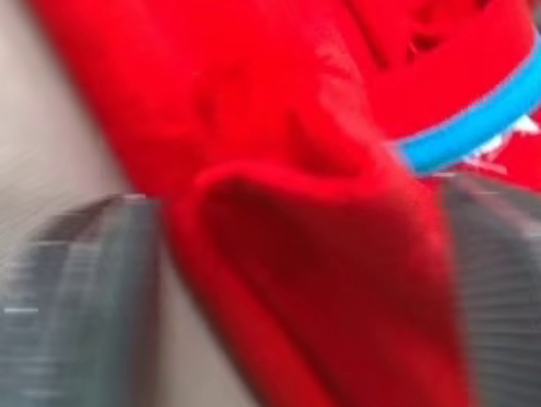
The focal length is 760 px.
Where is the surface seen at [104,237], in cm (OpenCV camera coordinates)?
(-1.6, 0.3, 7.5)

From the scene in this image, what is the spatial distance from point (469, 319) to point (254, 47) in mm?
59

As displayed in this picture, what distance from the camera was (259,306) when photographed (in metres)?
0.107

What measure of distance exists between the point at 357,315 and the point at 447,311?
0.012 m

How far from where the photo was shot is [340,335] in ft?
0.343

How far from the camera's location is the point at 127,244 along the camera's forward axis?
2.97 inches

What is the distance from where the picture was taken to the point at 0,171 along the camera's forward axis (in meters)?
0.095

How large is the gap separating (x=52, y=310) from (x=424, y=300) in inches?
1.91

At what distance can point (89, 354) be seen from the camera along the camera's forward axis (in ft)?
0.207

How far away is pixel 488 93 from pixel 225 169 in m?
0.075

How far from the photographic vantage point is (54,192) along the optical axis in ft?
0.315

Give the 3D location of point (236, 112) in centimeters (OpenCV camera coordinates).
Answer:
(-0.5, -1.3, 10.4)

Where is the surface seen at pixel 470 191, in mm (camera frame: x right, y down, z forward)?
(22, -1, 86)

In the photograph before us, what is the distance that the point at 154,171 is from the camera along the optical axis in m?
0.105

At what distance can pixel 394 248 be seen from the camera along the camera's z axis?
0.093 m

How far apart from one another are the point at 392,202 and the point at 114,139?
0.040 m

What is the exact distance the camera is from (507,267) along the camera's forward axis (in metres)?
0.075
